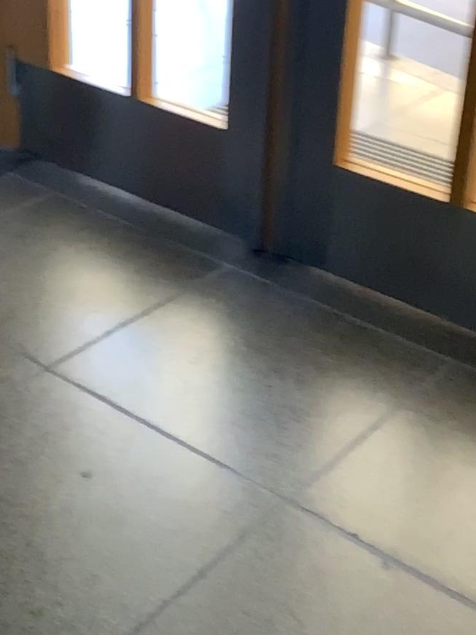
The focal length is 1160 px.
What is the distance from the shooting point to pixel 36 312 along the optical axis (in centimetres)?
289

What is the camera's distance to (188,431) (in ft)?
8.24

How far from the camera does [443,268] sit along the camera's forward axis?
2882 mm

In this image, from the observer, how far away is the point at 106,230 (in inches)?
130

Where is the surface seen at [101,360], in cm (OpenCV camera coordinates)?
(-32, 10, 271)

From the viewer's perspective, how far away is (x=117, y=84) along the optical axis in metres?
3.34

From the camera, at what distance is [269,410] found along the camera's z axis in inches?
102

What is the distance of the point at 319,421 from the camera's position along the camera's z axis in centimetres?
257

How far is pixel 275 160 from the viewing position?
10.1ft

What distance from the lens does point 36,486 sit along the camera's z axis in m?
2.34

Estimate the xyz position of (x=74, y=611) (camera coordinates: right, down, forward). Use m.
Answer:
(-0.28, 0.51, 2.06)

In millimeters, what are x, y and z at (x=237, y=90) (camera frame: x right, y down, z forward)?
(-1, -605, 3048)
